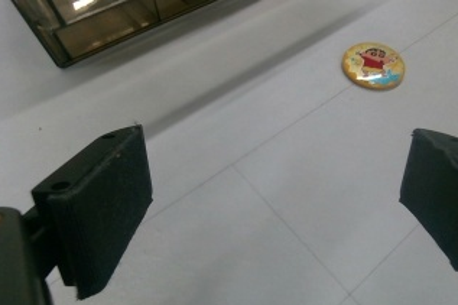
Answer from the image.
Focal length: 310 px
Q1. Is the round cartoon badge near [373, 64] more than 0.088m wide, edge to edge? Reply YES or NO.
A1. NO.

